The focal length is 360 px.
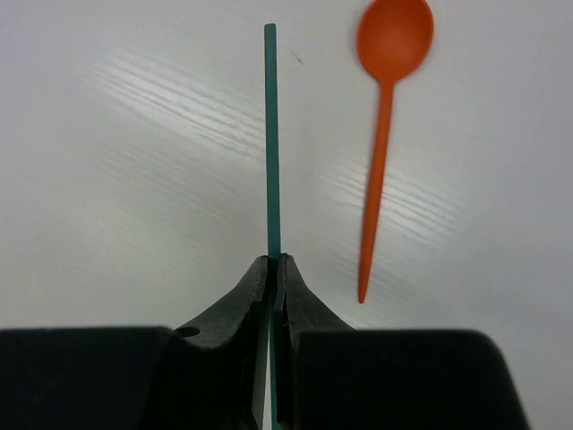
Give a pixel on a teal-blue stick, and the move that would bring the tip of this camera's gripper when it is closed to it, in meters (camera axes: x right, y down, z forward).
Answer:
[269,135], offset (-0.006, -0.068, 0.064)

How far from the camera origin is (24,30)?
0.692 ft

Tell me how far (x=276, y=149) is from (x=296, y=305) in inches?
5.48

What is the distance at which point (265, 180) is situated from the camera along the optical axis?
0.216 m

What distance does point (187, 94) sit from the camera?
212 mm

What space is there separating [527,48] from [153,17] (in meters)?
0.218

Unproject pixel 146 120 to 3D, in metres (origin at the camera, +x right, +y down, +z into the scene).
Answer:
(-0.086, -0.059, 0.215)

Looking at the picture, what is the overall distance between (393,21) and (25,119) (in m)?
0.228

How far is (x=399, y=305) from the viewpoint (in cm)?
22.1

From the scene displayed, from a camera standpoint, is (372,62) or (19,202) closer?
(372,62)

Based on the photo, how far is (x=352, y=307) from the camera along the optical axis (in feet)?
0.729

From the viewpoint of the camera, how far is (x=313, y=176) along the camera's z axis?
214 mm

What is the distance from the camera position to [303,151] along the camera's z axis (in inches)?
8.36

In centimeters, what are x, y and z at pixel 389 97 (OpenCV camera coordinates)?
(5.8, -6.9, 20.2)

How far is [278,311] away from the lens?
89 millimetres

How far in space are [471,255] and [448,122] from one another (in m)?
0.082

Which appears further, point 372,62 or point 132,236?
point 132,236

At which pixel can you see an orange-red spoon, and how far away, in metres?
(380,143), 0.206 metres
